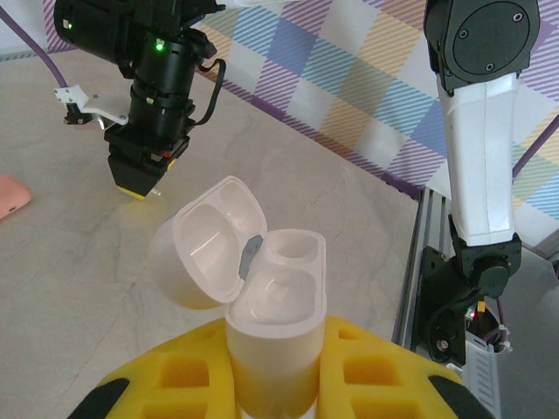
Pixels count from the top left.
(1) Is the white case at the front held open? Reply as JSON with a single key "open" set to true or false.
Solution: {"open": true}
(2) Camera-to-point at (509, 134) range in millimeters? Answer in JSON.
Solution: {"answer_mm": 314}
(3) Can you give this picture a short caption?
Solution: Yellow gripper holding a small white case
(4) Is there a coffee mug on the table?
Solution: No, there is no coffee mug in view.
